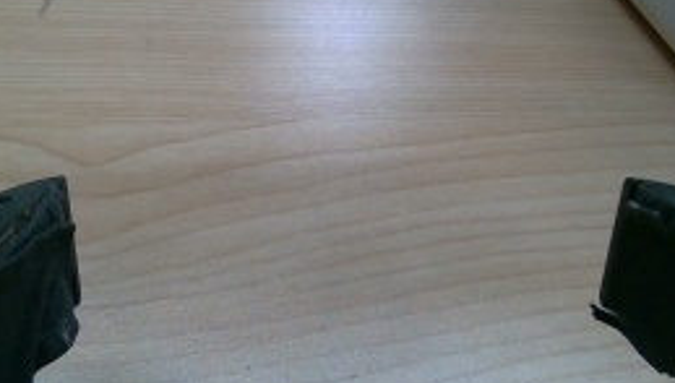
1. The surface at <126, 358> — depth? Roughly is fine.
Looks like 11 cm.
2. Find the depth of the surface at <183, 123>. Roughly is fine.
I'd say 16 cm.
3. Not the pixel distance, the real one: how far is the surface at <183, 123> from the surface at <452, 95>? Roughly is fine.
Around 9 cm, point to point.
